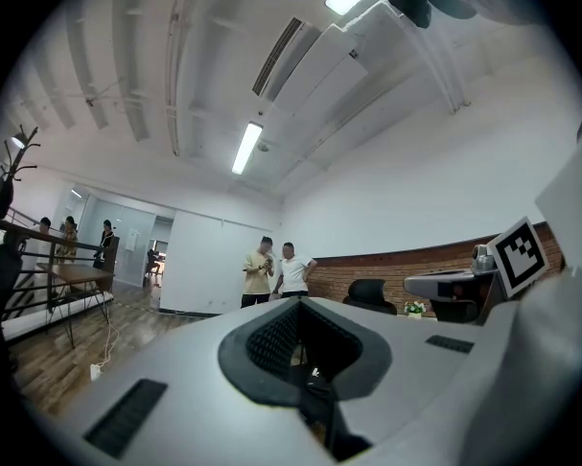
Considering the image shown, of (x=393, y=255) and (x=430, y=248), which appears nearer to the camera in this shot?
(x=430, y=248)

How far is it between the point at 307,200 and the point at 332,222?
0.875m

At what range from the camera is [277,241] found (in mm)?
3525

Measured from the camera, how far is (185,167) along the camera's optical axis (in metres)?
2.631

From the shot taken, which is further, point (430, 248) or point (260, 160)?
point (260, 160)

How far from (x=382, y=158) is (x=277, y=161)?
1.842 m

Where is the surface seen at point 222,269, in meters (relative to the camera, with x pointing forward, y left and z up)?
(2.804, 1.403, -0.766)

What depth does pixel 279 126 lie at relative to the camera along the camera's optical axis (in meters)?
1.914

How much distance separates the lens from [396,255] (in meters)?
1.338

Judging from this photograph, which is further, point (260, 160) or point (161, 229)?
point (161, 229)

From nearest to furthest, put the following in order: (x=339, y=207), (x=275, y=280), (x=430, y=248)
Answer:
1. (x=430, y=248)
2. (x=339, y=207)
3. (x=275, y=280)

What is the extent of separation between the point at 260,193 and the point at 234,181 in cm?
68.2

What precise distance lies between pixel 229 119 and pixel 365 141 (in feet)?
7.108

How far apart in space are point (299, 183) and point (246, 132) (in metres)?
1.647

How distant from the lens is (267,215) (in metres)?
3.483

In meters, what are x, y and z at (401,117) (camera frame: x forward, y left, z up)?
(1.231, -1.385, 1.458)

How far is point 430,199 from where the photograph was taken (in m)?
1.002

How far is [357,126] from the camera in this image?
155.6cm

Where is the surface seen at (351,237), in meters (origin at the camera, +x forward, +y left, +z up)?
(1.764, -0.772, -0.058)

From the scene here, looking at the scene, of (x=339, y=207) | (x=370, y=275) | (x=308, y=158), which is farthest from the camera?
(x=308, y=158)

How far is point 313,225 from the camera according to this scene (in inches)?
98.02

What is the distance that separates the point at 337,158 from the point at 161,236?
16.828ft

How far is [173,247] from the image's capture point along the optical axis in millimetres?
2369
